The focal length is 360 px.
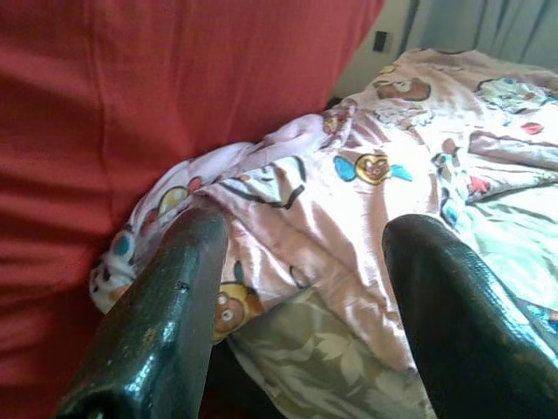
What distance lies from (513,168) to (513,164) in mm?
24

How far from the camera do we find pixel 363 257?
1.699 ft

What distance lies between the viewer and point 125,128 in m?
0.460

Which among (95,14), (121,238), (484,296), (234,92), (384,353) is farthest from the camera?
(234,92)

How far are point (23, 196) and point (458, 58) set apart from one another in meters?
1.405

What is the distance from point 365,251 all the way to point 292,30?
1.281 feet

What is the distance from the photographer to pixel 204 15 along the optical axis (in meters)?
0.437

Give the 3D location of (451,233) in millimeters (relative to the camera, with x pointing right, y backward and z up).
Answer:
(42, -84, -6)

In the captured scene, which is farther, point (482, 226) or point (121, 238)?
point (482, 226)

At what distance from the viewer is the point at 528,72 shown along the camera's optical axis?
1181 mm

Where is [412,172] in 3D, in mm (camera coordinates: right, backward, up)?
(259, -664, 71)

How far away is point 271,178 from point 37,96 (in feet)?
1.082

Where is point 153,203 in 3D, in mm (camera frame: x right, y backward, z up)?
(-199, -568, 9)

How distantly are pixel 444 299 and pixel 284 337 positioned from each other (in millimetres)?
478

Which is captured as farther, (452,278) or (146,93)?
(146,93)

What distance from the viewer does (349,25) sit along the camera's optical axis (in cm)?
73.4

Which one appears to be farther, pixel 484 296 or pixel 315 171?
pixel 315 171

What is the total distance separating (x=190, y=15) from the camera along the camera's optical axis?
16.55 inches

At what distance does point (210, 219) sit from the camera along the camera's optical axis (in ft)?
0.319

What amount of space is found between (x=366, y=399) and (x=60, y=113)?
0.512 meters

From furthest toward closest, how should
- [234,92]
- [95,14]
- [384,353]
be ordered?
[234,92] → [384,353] → [95,14]

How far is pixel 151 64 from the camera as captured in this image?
42.9 cm

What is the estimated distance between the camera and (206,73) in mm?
518
